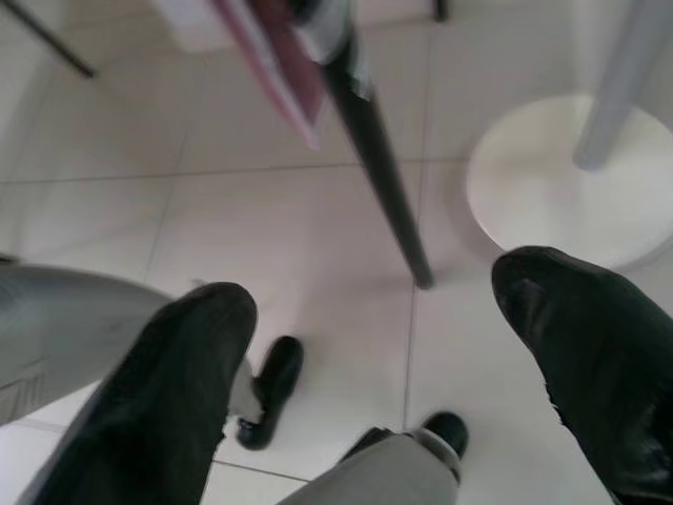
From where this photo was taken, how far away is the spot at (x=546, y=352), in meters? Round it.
It's about 0.08 m away.
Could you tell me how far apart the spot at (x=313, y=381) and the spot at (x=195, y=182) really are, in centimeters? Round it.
Estimated: 53 cm.
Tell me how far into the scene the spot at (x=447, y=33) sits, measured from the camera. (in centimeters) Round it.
Approximately 88 cm.
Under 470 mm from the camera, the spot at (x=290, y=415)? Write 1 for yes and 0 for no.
0
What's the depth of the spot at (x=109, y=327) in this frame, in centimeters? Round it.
About 33 cm from the camera.
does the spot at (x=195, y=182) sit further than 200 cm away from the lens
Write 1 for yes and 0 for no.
0
